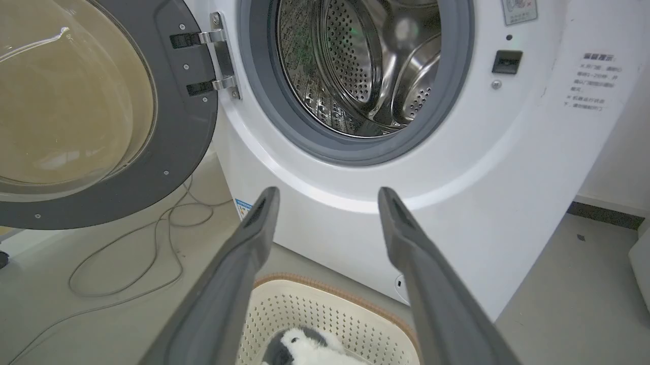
Q1. Report the depth value at the door @ column 168, row 131.
A1. Maybe 417 millimetres.

Q2. Depth estimate for the spot at column 100, row 191, please.
A2. Somewhere near 403 millimetres.

